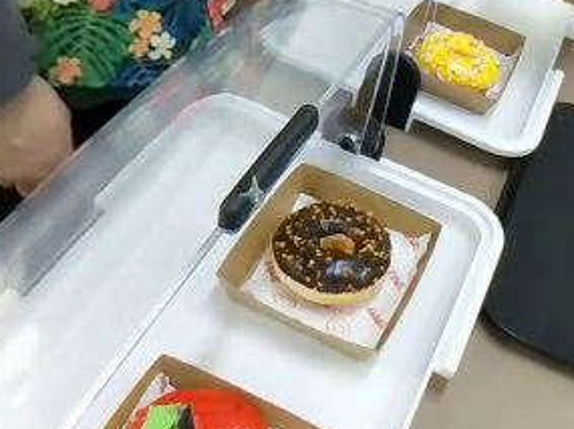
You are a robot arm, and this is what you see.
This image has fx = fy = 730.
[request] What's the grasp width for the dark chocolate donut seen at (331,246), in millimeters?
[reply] Roughly 91 mm.
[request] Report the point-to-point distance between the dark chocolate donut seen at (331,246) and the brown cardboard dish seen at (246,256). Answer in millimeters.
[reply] Roughly 66 mm.
